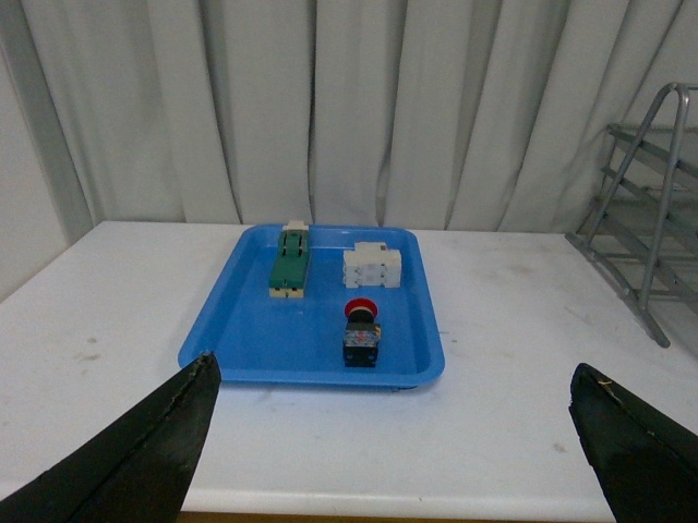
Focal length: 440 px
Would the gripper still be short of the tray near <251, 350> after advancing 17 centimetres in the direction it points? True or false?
True.

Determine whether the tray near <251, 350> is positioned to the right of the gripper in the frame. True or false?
False.

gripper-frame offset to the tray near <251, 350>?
11.4 centimetres to the left, 24.6 centimetres down and 28.9 centimetres forward.

